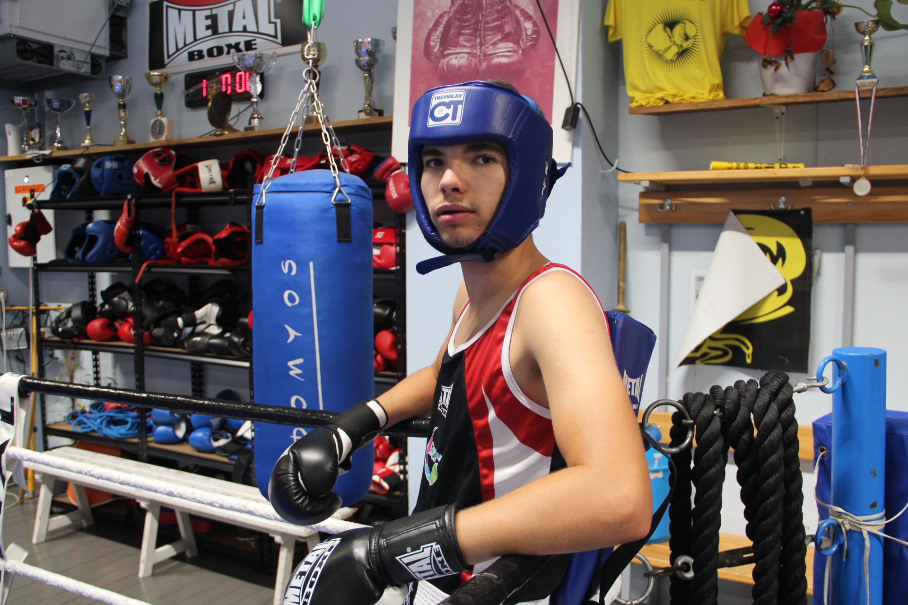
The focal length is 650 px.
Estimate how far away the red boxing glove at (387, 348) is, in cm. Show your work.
Edges: (388, 329), (391, 363)
Real span ≈ 16.5 cm
Apparent span = sqrt((391 - 388)^2 + (363 - 329)^2) = 34 px
Distance from the camera = focal length * real span / apparent span = 650 * 16.5 / 34 = 315.4 cm
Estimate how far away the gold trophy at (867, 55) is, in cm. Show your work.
Edges: (867, 19), (869, 89)
Real span ≈ 24.4 cm
Apparent span = sqrt((869 - 867)^2 + (89 - 19)^2) = 70 px
Distance from the camera = focal length * real span / apparent span = 650 * 24.4 / 70 = 226.6 cm
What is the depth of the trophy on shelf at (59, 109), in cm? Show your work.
Edges: (60, 99), (58, 150)
Real span ≈ 35.7 cm
Apparent span = sqrt((60 - 58)^2 + (150 - 99)^2) = 51 px
Distance from the camera = focal length * real span / apparent span = 650 * 35.7 / 51 = 455.0 cm
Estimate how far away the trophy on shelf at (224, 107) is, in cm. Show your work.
Edges: (212, 81), (225, 133)
Real span ≈ 30.9 cm
Apparent span = sqrt((225 - 212)^2 + (133 - 81)^2) = 54 px
Distance from the camera = focal length * real span / apparent span = 650 * 30.9 / 54 = 371.9 cm
